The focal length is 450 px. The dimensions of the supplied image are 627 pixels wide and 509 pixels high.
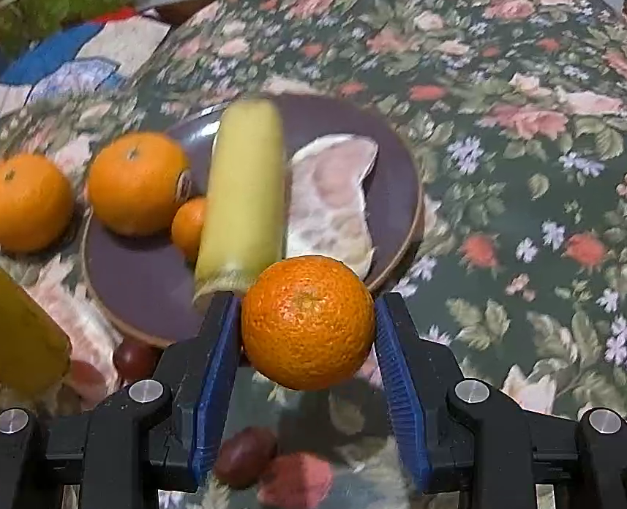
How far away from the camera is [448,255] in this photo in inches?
8.30

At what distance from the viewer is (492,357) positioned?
174mm

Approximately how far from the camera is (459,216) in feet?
0.74

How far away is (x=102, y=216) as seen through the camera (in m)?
0.24

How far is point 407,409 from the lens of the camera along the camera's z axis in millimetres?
80

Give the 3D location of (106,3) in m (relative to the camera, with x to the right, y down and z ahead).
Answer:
(-0.781, -0.919, 1.374)

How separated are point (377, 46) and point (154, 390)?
0.45 metres

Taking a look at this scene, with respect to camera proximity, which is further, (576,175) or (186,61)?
(186,61)

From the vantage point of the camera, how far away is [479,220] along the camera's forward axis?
0.729 ft

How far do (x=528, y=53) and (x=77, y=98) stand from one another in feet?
1.50

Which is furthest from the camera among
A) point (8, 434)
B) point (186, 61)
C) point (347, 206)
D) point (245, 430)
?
point (186, 61)

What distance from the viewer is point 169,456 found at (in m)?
0.07

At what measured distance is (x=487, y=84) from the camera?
1.100ft

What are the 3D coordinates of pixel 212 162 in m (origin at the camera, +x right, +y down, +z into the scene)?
(-0.049, -0.043, 0.210)

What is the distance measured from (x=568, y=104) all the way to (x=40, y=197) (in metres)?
0.38

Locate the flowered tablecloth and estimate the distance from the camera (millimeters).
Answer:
(572, 224), 214 millimeters

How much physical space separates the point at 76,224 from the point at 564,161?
313mm

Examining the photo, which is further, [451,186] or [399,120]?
[399,120]
